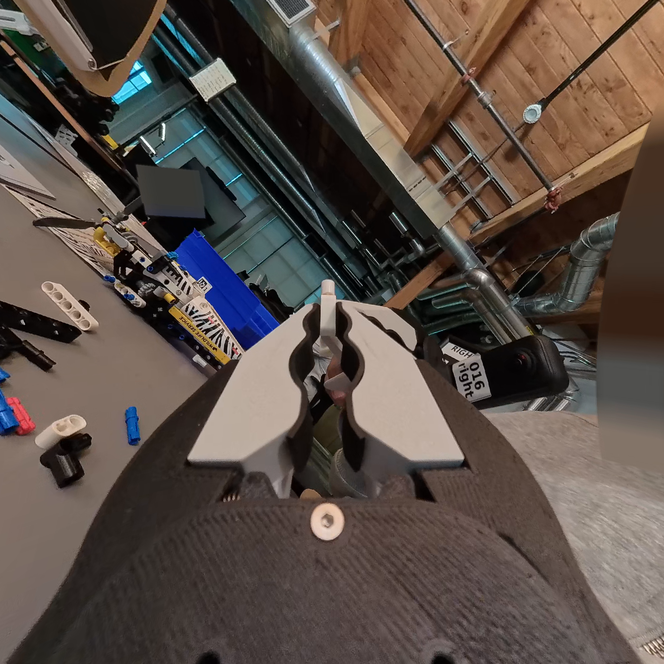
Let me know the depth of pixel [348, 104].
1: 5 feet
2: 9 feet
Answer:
2
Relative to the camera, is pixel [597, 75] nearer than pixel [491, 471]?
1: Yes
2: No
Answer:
2
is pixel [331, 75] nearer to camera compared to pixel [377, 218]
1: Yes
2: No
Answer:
1
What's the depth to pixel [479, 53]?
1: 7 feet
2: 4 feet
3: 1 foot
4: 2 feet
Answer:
1
